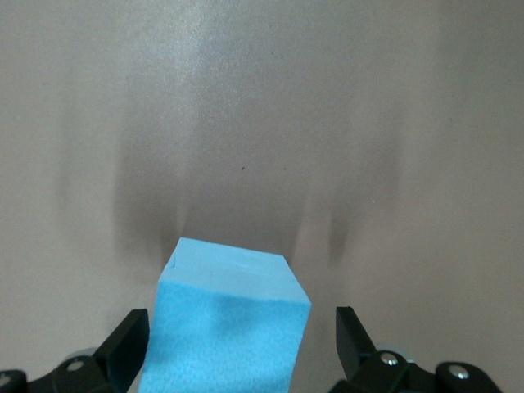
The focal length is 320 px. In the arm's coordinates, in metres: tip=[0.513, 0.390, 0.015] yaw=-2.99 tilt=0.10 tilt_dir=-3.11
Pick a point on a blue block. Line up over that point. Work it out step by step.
Blue block: at (232, 307)
Going straight down, the gripper lands at: (243, 313)
Offset right in the image ≈ -0.005 m
Offset up in the image ≈ 0.024 m
Image right, in the arm's axes = (cos(yaw), sin(yaw)) = (cos(-2.99), sin(-2.99)) = (-0.989, -0.151)
Image up, in the arm's axes = (-sin(yaw), cos(yaw)) = (0.151, -0.989)
Move = offset right × image right + offset up × image up = -0.005 × (-0.989, -0.151) + 0.024 × (0.151, -0.989) = (0.009, -0.023) m
Target = tip + move = (0.513, 0.390) + (0.009, -0.023) = (0.522, 0.367) m
Length of the move = √(0.009² + (-0.023)²) = 0.025 m
Lined up before moving (within 0.02 m)? 0.025 ≥ 0.02, so no
